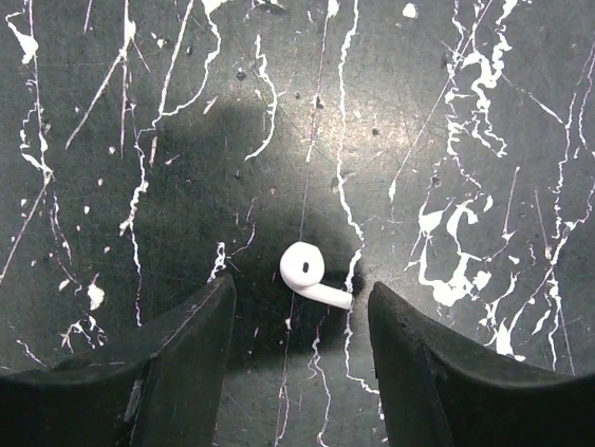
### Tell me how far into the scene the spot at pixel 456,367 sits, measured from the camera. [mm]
About 68 mm.

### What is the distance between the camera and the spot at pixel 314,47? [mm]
About 140 mm.

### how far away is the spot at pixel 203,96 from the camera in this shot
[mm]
About 138 mm.

